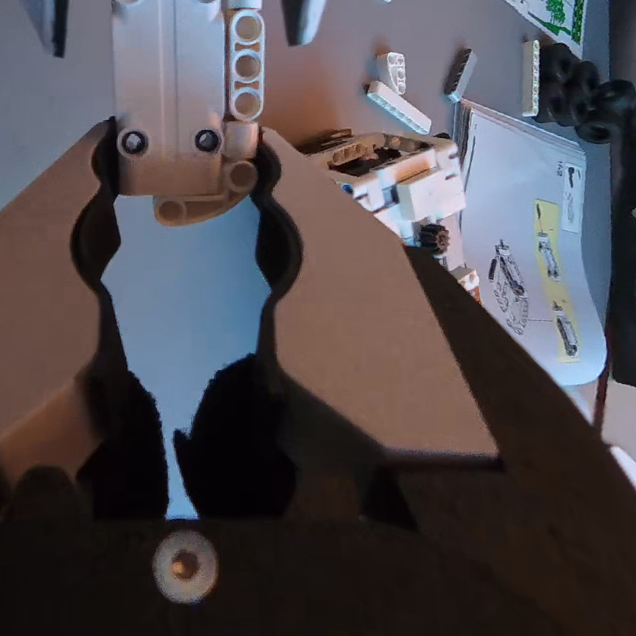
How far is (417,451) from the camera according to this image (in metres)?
0.07

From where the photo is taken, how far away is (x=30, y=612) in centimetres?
4.9

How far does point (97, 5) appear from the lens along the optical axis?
184 mm

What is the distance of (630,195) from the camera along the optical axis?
20.95 inches

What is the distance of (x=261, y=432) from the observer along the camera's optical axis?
0.25m

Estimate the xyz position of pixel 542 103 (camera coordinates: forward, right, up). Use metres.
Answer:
(0.425, 0.162, 0.163)

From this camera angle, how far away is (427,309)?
0.09 m

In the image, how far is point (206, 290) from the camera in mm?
249

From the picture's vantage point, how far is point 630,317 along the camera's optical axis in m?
0.56

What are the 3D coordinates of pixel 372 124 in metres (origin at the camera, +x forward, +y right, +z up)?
(0.312, 0.030, 0.112)

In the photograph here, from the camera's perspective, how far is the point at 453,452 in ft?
0.24
